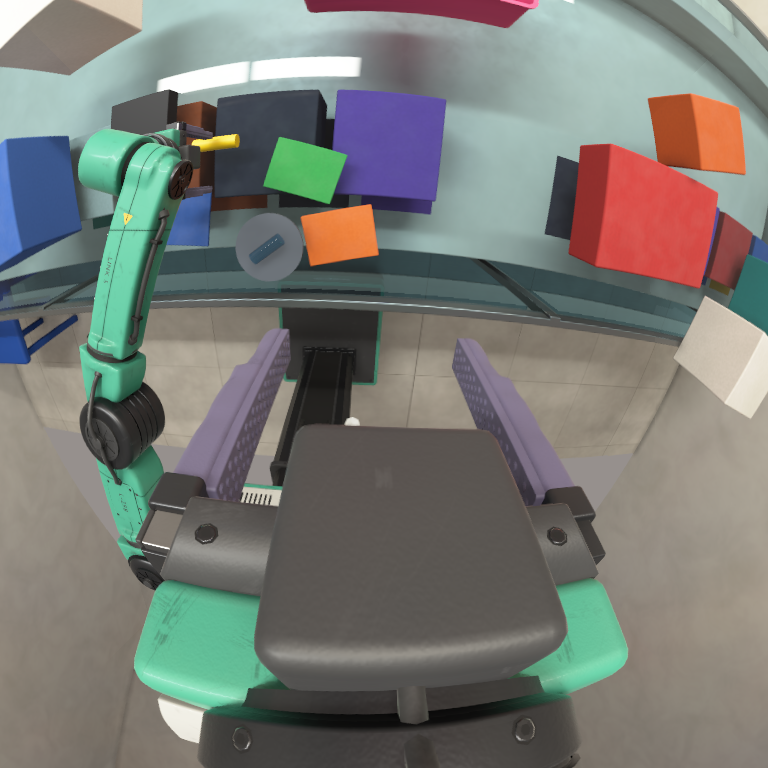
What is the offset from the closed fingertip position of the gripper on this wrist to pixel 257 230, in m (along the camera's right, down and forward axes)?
(-0.206, -0.238, 0.345)

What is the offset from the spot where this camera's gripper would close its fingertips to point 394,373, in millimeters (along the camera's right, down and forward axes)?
(57, -34, 1536)

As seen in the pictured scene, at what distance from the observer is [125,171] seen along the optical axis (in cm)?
21.2

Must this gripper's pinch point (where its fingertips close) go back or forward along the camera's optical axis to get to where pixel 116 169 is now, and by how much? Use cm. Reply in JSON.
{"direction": "forward", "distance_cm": 3.7}

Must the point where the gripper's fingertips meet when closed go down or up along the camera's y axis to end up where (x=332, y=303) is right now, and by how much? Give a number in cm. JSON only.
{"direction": "up", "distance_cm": 12.9}

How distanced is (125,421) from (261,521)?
0.352 m

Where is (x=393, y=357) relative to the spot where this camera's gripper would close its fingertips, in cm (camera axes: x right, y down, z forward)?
(5.1, -10.9, 148.8)

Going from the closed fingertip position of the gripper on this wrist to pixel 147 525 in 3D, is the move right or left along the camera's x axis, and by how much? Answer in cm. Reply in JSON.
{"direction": "left", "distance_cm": 4.8}

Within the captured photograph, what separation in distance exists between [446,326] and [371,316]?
44.9 cm

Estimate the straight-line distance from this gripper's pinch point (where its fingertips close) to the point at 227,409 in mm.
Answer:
83

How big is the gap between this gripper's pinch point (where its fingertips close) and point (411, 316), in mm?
1414

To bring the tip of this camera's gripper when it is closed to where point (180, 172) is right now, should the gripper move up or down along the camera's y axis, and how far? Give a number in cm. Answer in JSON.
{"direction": "up", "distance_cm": 17.7}

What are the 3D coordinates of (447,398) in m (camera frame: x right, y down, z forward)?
(0.334, 0.076, 1.800)

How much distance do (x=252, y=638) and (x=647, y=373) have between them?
244.8 cm

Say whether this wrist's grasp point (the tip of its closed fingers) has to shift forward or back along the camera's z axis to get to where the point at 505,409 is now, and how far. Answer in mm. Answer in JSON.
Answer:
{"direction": "back", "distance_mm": 54}

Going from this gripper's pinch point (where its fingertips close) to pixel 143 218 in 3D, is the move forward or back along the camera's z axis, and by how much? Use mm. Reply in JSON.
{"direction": "forward", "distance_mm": 69}

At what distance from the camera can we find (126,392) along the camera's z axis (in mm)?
310

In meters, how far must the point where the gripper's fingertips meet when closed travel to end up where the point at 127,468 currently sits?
0.361

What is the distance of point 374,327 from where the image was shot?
4.289 feet

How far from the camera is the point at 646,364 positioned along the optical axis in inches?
68.68
